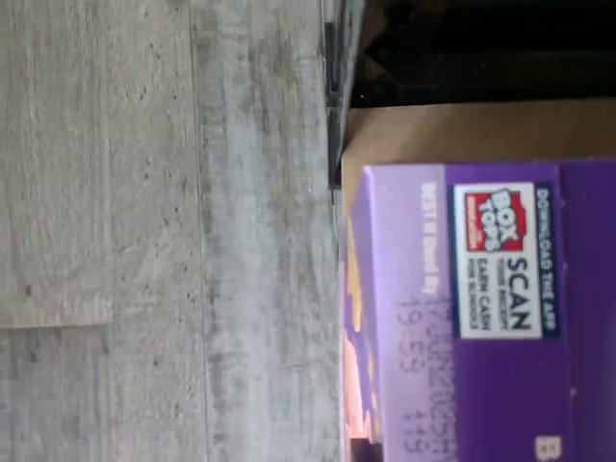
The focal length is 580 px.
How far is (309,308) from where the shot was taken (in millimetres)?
375

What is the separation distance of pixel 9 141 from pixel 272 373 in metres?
0.228

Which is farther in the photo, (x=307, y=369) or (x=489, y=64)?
(x=307, y=369)

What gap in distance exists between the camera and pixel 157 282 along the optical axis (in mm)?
374

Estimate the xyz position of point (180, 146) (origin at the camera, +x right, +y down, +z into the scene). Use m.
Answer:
(-0.089, -0.062, 0.381)

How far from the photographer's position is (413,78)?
256mm

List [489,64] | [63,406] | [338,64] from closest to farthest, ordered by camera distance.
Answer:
[489,64] → [338,64] → [63,406]

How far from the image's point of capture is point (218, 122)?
38.2 cm

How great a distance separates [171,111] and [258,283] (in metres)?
0.127

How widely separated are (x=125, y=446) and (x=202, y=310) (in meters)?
0.096

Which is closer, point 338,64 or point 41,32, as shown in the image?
point 338,64

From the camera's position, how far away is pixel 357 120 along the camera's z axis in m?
0.307

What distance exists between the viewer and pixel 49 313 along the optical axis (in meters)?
0.372

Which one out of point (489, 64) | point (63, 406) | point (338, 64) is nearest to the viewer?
point (489, 64)

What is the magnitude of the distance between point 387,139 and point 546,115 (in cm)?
8.4

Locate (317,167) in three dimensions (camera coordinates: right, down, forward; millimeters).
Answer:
(1, -48, 382)

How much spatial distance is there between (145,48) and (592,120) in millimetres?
276

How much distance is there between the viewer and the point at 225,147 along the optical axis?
1.251ft

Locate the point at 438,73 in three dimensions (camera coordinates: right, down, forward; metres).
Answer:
(0.053, -0.073, 0.255)

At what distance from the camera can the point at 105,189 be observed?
37.8 cm

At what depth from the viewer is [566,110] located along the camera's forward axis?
307 mm

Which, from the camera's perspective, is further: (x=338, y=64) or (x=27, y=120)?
(x=27, y=120)

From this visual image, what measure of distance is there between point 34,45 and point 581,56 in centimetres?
33.1
